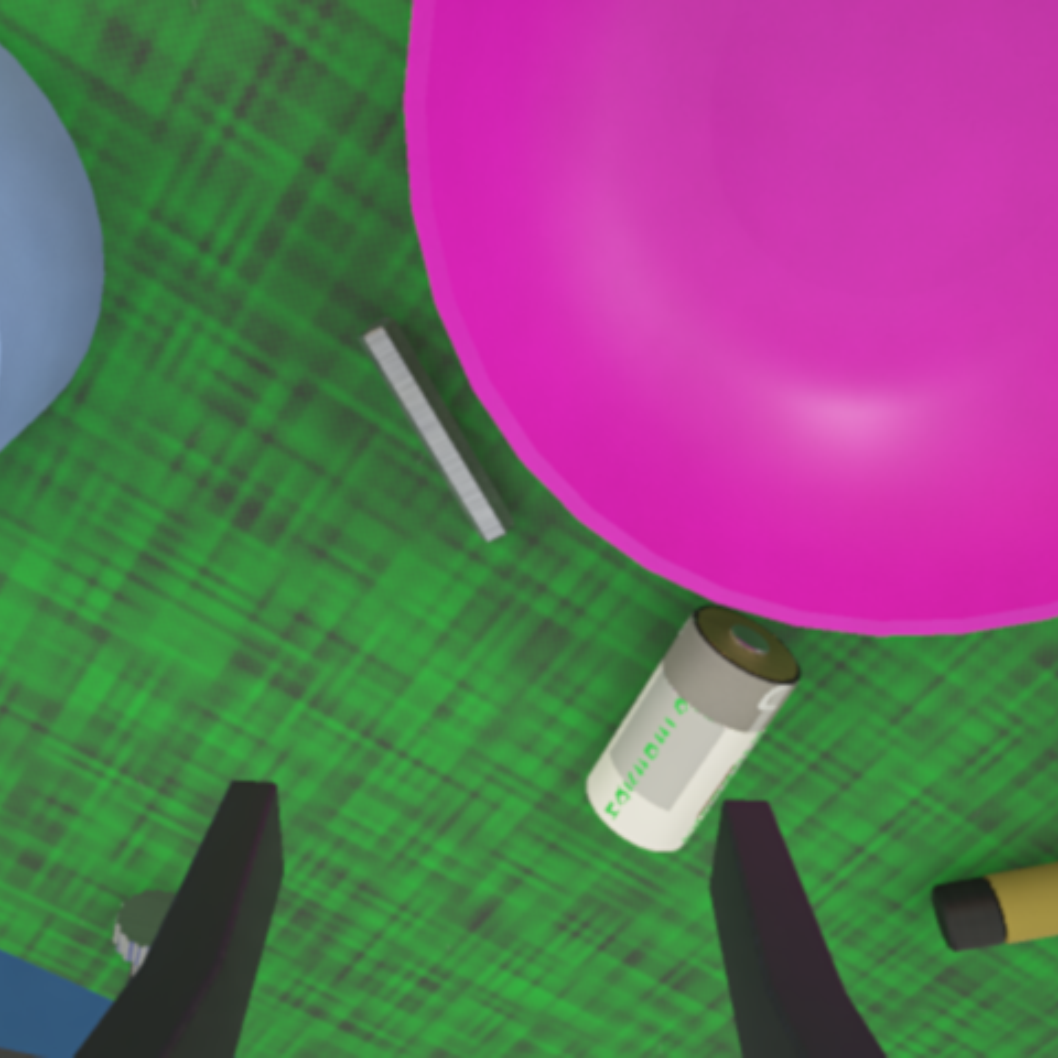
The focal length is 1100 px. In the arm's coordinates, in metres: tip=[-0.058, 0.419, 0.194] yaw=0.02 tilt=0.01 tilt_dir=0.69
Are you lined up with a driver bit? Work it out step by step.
Driver bit: pixel (435, 428)
Going straight down, the gripper lands at: (506, 414)
Error right in the image: about -0.014 m
Error up in the image: about -0.001 m
Image right, in the arm's axes = (cos(yaw), sin(yaw)) = (cos(0.02), sin(0.02)) = (1.000, 0.020)
Image up, in the arm's axes = (-sin(yaw), cos(yaw)) = (-0.020, 1.000)
Move = error right * image right + error up * image up = -0.014 * (1.000, 0.020) + (-0.001) * (-0.020, 1.000) = (-0.014, -0.001) m
Target = tip + move = (-0.058, 0.419) + (-0.014, -0.001) = (-0.072, 0.418) m
Distance to move = sqrt((-0.014)^2 + (-0.001)^2) = 0.014 m
Lined up (within 0.02 m)? 0.014 < 0.02, so yes
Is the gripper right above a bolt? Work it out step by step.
Bolt: pixel (139, 924)
Going straight down, the gripper lands at: (506, 414)
Error right in the image: about -0.088 m
Error up in the image: about -0.133 m
Image right, in the arm's axes = (cos(yaw), sin(yaw)) = (cos(0.02), sin(0.02)) = (1.000, 0.020)
Image up, in the arm's axes = (-sin(yaw), cos(yaw)) = (-0.020, 1.000)
Move = error right * image right + error up * image up = -0.088 * (1.000, 0.020) + (-0.133) * (-0.020, 1.000) = (-0.085, -0.135) m
Target = tip + move = (-0.058, 0.419) + (-0.085, -0.135) = (-0.143, 0.284) m
Distance to move = sqrt((-0.085)^2 + (-0.135)^2) = 0.160 m
Lined up (within 0.02 m)? 0.160 >= 0.02, so no
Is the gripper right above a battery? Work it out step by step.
Battery: pixel (691, 728)
Going straight down, the gripper lands at: (506, 414)
Error right in the image: about 0.040 m
Error up in the image: about -0.060 m
Image right, in the arm's axes = (cos(yaw), sin(yaw)) = (cos(0.02), sin(0.02)) = (1.000, 0.020)
Image up, in the arm's axes = (-sin(yaw), cos(yaw)) = (-0.020, 1.000)
Move = error right * image right + error up * image up = 0.040 * (1.000, 0.020) + (-0.060) * (-0.020, 1.000) = (0.041, -0.059) m
Target = tip + move = (-0.058, 0.419) + (0.041, -0.059) = (-0.017, 0.360) m
Distance to move = sqrt(0.041^2 + (-0.059)^2) = 0.072 m
Lined up (within 0.02 m)? 0.072 >= 0.02, so no
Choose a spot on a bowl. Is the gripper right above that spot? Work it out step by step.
Bowl: pixel (832, 289)
Going straight down, the gripper lands at: (506, 414)
Error right in the image: about 0.061 m
Error up in the image: about 0.028 m
Image right, in the arm's axes = (cos(yaw), sin(yaw)) = (cos(0.02), sin(0.02)) = (1.000, 0.020)
Image up, in the arm's axes = (-sin(yaw), cos(yaw)) = (-0.020, 1.000)
Move = error right * image right + error up * image up = 0.061 * (1.000, 0.020) + 0.028 * (-0.020, 1.000) = (0.060, 0.029) m
Target = tip + move = (-0.058, 0.419) + (0.060, 0.029) = (0.002, 0.448) m
Distance to move = sqrt(0.060^2 + 0.029^2) = 0.067 m
Lined up (within 0.02 m)? 0.067 >= 0.02, so no
